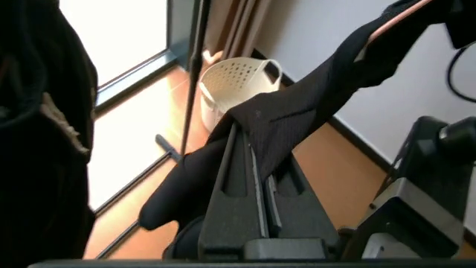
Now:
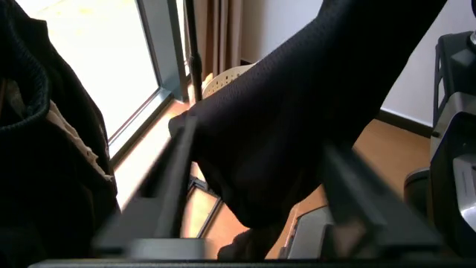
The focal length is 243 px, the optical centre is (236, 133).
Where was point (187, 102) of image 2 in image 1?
[188, 72]
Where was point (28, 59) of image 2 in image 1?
[33, 54]
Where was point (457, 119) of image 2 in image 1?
[392, 201]
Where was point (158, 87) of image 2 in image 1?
[165, 48]
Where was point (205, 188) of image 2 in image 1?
[178, 159]
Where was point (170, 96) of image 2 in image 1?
[175, 61]
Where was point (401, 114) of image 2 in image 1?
[381, 152]
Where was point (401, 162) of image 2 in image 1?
[362, 195]
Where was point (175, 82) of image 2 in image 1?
[183, 49]
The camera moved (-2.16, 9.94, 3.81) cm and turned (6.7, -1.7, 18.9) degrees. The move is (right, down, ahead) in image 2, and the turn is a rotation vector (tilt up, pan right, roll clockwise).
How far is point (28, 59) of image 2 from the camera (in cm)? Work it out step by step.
Same point in image 1: (33, 54)
Lens distortion: small
Without the rotation = (33, 54) rotated by (-6.7, 1.7, -18.9) degrees = (38, 151)
Parallax in y = 151 - 59 = 92 px
Pixels from centre = 151 - 133 = 18 px
Depth = (focal length * move down - pixels from centre * move ahead) / parallax = (243 * 9.94 - 18 * 3.81) / 92 = (2415.42 - 68.58) / 92 = 2346.84 / 92 = 25.5 cm
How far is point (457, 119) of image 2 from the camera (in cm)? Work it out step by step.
Same point in image 1: (392, 201)
Lens distortion: small
Without the rotation = (392, 201) rotated by (-6.7, 1.7, -18.9) degrees = (426, 175)
Parallax in y = 175 - 119 = 56 px
Pixels from centre = 175 - 133 = 42 px
Depth = (focal length * move down - pixels from centre * move ahead) / parallax = (243 * 9.94 - 42 * 3.81) / 56 = (2415.42 - 160.02) / 56 = 2255.4 / 56 = 40.3 cm
